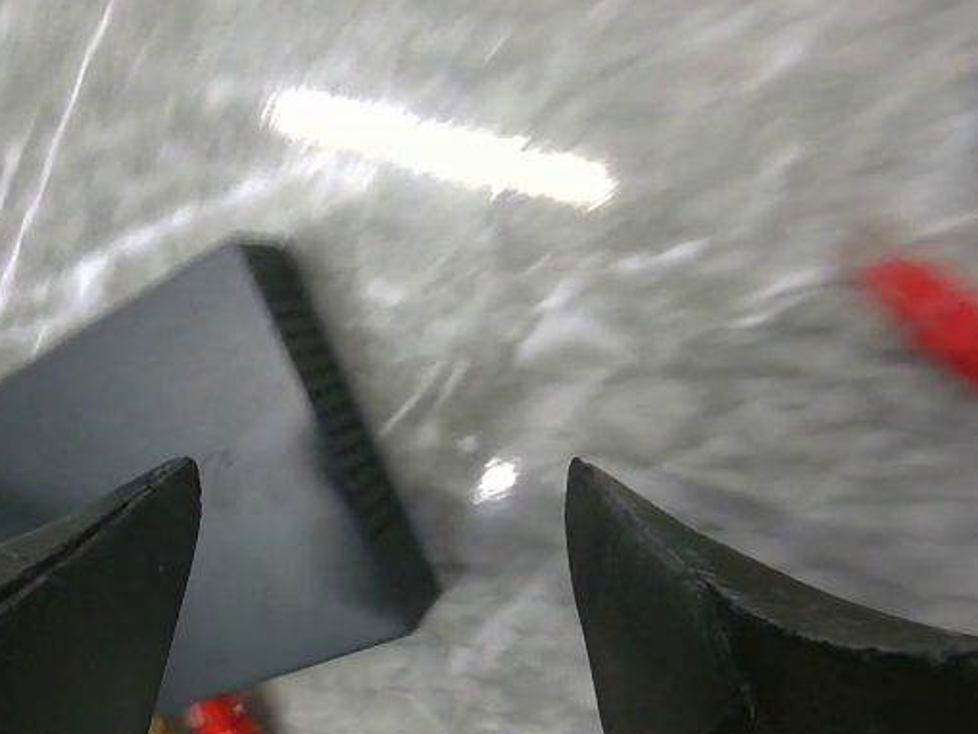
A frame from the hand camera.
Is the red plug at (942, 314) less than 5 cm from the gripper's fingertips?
no
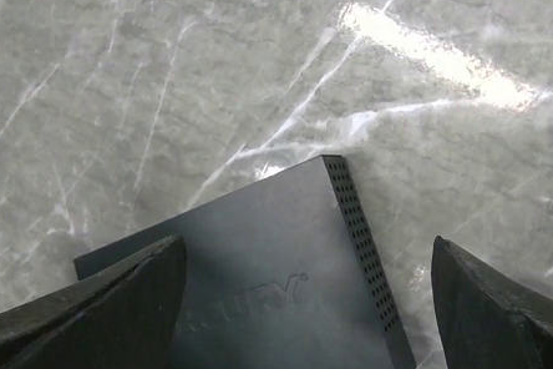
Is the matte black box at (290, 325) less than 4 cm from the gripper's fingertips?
no
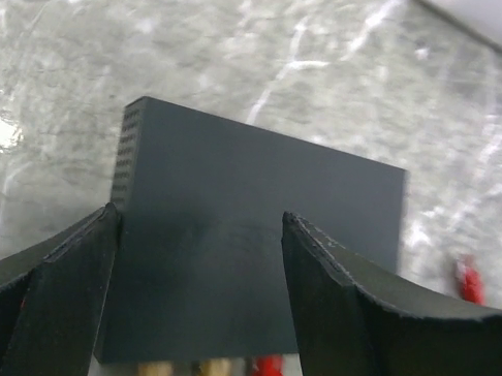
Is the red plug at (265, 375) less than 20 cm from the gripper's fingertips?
yes
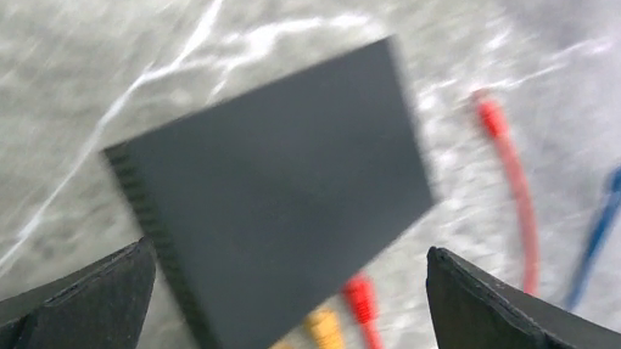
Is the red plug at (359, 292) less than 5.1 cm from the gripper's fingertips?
no
